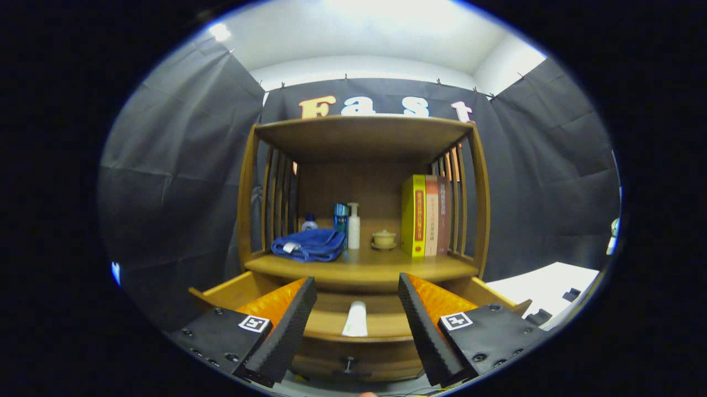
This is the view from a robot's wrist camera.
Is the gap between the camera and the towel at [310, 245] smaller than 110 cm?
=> yes
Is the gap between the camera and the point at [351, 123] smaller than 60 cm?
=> yes
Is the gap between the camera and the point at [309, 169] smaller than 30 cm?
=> no
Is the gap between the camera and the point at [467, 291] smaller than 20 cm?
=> no
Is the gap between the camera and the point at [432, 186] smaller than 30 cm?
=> no
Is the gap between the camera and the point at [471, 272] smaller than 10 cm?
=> no
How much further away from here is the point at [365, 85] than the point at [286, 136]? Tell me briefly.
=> Close to 65.2 cm.
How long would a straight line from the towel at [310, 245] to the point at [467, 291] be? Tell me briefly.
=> The distance is about 42.7 cm.
